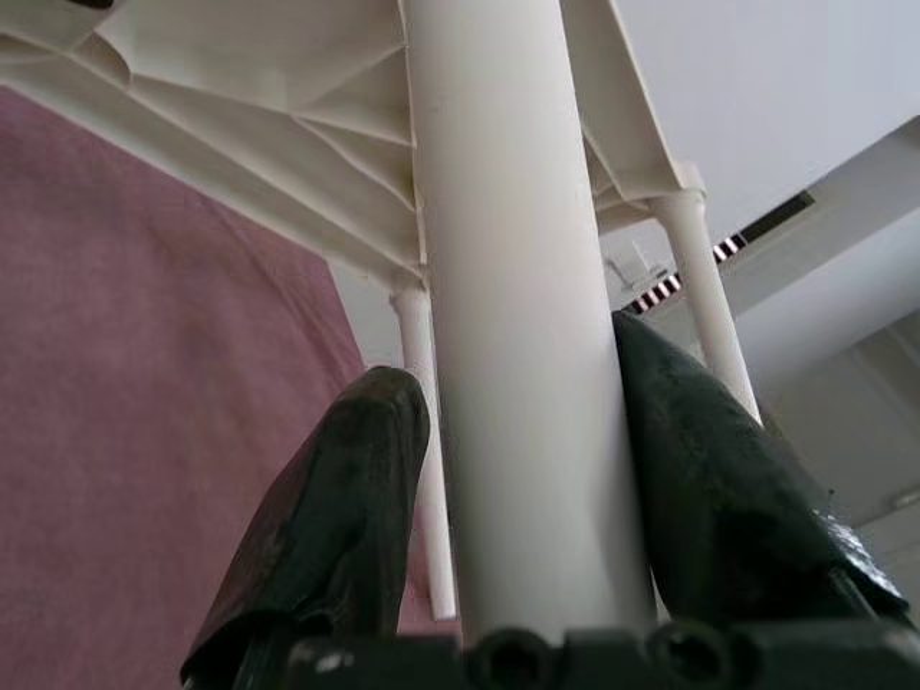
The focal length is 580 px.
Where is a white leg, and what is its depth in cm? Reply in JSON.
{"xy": [551, 561], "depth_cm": 7.3}
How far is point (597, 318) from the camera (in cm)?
8.7
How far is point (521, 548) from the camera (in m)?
0.074
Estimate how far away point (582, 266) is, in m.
0.089
